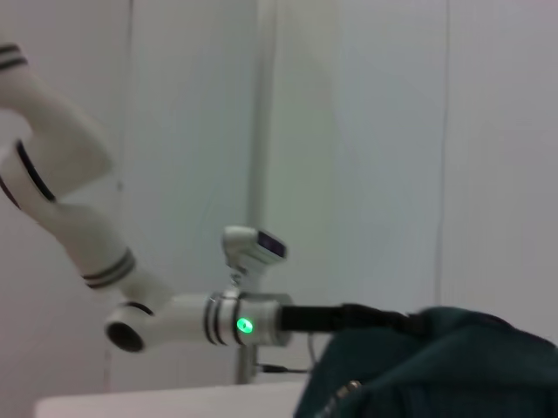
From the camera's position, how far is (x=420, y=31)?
3.059 feet

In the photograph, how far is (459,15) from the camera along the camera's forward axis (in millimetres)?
849

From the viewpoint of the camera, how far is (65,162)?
0.516 m

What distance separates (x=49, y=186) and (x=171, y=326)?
18.8cm

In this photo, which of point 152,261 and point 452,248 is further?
point 152,261

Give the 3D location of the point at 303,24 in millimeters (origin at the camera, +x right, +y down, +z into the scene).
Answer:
(48, -474, 1348)

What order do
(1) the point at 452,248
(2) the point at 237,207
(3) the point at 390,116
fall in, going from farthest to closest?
(2) the point at 237,207 → (3) the point at 390,116 → (1) the point at 452,248

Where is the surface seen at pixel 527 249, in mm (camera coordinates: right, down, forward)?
(326, 52, 715)

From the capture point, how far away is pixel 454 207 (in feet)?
2.748

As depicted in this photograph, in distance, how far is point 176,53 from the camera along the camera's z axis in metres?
1.489

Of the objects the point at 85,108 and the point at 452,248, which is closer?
the point at 452,248

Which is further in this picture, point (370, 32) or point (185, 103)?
point (185, 103)

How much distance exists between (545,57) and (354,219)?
489 millimetres

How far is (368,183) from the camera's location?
3.452 feet

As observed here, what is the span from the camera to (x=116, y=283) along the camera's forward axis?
0.562 metres

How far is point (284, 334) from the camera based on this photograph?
1.632 ft

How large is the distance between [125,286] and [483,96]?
580 millimetres

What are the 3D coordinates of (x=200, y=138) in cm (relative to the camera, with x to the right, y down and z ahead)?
(-24.1, -20.5, 149.9)

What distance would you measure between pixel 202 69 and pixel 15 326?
2.791ft

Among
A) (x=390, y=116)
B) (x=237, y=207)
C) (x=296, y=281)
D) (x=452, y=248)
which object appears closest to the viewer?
(x=452, y=248)

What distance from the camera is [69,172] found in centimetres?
52.0

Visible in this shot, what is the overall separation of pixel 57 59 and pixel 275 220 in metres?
0.719

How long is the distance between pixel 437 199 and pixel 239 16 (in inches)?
36.15
